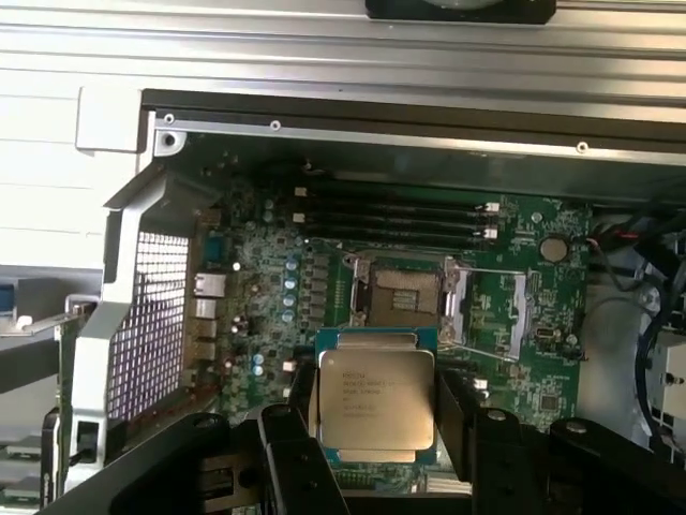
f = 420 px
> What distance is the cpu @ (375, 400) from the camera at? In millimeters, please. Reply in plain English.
In this image, the depth of the cpu @ (375, 400) is roughly 139 millimeters.
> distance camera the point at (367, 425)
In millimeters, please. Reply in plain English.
The point at (367, 425) is at a depth of 139 millimeters.
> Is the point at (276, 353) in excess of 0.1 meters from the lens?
Yes
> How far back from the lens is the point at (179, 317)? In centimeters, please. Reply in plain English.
The point at (179, 317) lies at roughly 30.2 centimeters from the camera.
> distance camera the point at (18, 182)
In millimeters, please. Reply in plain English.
The point at (18, 182) lies at roughly 380 millimeters from the camera.
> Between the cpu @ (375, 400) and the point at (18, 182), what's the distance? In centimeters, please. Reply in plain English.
The estimated distance from the point at (18, 182) to the cpu @ (375, 400) is 40.7 centimeters.
